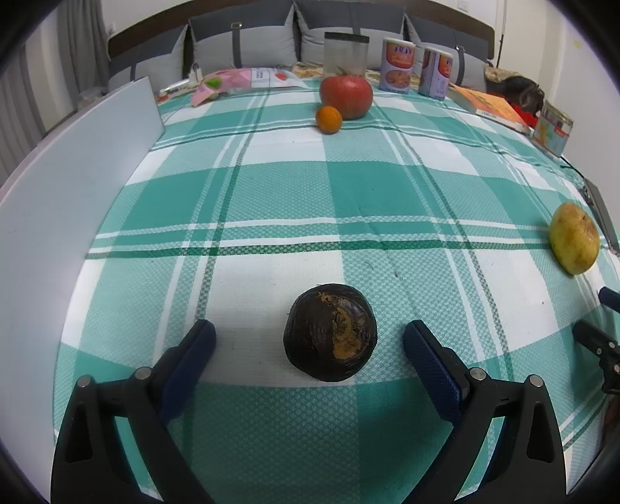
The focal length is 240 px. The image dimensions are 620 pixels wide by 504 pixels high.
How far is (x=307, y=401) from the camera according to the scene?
0.09 metres

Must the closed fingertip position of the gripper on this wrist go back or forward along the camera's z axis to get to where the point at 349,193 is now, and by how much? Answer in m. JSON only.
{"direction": "forward", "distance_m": 0.043}

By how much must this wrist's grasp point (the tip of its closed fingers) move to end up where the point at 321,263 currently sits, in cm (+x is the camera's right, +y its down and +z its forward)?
(0.9, -3.1, 0.7)

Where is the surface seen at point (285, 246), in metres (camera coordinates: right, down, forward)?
(-0.013, -0.006, 0.146)

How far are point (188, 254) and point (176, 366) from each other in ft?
0.29

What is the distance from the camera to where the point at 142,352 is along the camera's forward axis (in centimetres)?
10.4

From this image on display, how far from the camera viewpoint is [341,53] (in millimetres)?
314

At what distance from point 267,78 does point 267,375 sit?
17.80 inches

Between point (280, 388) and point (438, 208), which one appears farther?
point (438, 208)

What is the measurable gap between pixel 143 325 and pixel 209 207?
9.9 centimetres

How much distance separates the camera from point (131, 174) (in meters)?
0.22

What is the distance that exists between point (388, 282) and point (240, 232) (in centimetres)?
9.8

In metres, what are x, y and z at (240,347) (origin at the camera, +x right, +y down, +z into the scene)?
(-0.033, 0.045, 0.109)

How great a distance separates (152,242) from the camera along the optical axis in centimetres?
15.2

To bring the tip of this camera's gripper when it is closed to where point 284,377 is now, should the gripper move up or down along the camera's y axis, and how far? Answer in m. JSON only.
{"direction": "down", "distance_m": 0.021}

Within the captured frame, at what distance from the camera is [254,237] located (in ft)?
0.50

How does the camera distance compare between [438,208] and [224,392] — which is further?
[438,208]

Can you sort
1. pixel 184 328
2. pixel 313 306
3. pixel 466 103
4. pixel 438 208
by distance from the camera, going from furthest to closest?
pixel 466 103
pixel 438 208
pixel 184 328
pixel 313 306

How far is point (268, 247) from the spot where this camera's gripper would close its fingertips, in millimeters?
49

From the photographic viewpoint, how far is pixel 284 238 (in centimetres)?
15.0

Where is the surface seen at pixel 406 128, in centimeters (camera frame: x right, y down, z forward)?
(12.8, -16.3, 25.6)

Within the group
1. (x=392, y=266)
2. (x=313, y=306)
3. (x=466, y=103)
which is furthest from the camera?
(x=466, y=103)

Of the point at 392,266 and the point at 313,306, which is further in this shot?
the point at 392,266

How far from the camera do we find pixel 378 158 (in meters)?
0.21

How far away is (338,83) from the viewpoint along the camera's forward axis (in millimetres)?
229

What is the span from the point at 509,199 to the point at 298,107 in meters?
0.29

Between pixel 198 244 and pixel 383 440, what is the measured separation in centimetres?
15.6
